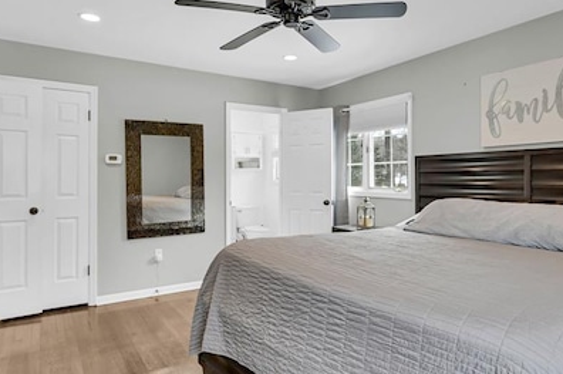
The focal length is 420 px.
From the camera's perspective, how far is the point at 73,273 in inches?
173

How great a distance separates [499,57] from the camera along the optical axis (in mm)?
3325

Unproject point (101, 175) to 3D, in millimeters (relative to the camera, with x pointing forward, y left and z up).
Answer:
(4528, 1754, 106)

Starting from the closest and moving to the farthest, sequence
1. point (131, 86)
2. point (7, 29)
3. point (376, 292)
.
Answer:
point (376, 292), point (7, 29), point (131, 86)

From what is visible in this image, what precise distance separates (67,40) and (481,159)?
3.82 meters

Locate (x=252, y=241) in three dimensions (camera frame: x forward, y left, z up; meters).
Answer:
(2.62, 0.16, -0.33)

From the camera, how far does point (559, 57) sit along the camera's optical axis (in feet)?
9.46

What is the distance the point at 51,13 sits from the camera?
11.5 ft

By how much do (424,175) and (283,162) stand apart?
78.9 inches

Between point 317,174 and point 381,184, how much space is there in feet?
2.67

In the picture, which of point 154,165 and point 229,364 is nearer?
point 229,364

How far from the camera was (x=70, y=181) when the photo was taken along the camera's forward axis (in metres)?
4.39

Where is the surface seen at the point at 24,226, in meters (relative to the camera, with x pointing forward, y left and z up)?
(4.17, 2.27, -0.37)

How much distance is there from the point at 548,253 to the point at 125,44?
390cm

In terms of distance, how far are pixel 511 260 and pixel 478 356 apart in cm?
110

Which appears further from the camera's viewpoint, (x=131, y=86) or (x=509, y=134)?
(x=131, y=86)

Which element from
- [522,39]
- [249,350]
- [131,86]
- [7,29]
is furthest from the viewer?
[131,86]

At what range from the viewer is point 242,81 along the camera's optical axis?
5.28 meters

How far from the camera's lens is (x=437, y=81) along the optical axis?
3.93 meters

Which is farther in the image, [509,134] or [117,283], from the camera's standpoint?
[117,283]

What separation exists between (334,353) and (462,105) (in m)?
2.94

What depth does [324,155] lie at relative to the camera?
5055mm

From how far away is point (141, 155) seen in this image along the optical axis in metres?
4.69
